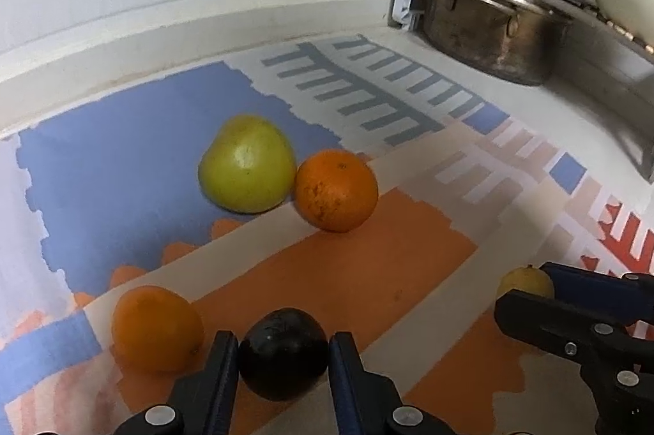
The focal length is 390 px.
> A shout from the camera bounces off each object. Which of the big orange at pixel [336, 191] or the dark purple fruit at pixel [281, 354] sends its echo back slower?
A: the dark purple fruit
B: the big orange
B
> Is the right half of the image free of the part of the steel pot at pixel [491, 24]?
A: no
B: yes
A
